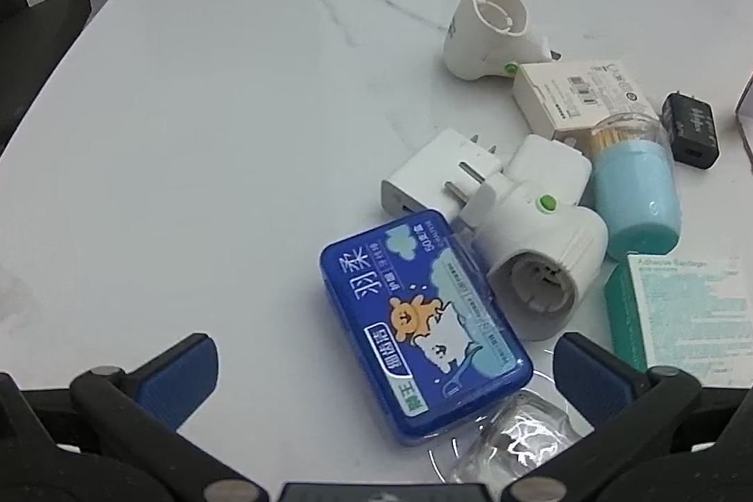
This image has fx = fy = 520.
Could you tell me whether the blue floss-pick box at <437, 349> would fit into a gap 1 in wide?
no

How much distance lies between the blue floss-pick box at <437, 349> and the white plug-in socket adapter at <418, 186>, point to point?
about 8.9 cm

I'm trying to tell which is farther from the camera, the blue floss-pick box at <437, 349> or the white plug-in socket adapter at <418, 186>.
the white plug-in socket adapter

